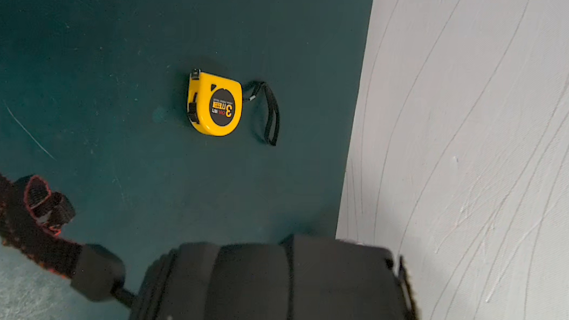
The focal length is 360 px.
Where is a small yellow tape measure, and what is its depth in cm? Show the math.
Position in the image: (216, 96)
Endpoints: (229, 132), (237, 82)
Size in pixels = √((237 − 229)² + (132 − 82)²) = 51 px
Physical size ≈ 4.8 cm
Depth = focal length × physical size / size in pixels = 360 × 4.8 / 51 = 33.9 cm
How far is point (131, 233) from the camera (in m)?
0.325
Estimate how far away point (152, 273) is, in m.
0.082
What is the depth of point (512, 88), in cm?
49.5
